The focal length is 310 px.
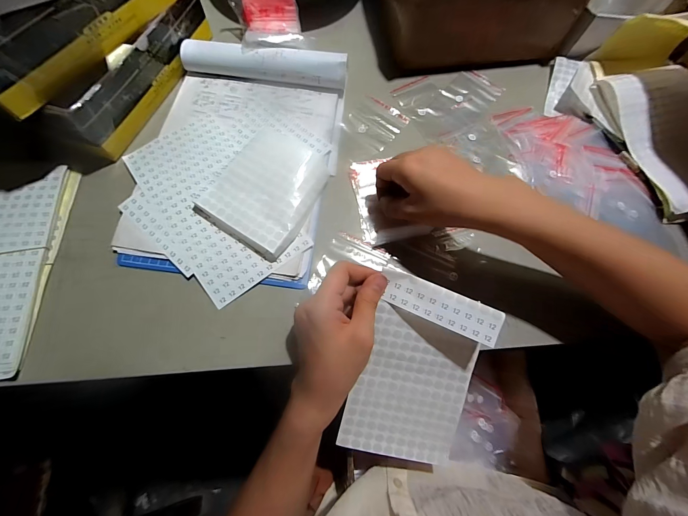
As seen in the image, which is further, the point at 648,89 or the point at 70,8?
the point at 648,89

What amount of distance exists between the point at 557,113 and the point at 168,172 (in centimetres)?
52.6

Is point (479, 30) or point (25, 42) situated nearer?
point (25, 42)

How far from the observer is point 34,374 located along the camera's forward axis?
0.296 meters

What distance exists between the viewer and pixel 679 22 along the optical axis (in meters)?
0.409

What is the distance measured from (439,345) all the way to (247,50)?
0.431 metres

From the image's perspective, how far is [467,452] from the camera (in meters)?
0.406

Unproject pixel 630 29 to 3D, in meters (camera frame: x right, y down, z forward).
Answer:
(0.389, -0.310, 0.414)

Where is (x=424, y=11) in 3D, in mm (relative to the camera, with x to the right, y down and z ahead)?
(100, -307, 380)

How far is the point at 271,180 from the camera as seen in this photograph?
34.7 cm

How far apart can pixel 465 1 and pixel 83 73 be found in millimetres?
453

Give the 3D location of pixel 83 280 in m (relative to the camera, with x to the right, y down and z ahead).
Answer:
(-0.284, 0.025, 0.333)

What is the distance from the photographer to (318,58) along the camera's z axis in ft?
1.295

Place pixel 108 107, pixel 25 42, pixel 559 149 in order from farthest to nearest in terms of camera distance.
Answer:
pixel 559 149
pixel 108 107
pixel 25 42

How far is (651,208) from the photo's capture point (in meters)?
0.380

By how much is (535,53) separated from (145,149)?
0.561 metres

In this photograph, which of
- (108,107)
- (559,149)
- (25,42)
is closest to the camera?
(25,42)

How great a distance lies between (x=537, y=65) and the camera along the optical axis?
0.461 meters

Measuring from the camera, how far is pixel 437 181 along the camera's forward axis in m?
0.284

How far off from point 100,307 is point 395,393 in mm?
342

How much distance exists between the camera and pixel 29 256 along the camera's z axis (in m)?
0.321

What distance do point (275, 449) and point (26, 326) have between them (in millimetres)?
274

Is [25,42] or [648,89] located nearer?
[25,42]
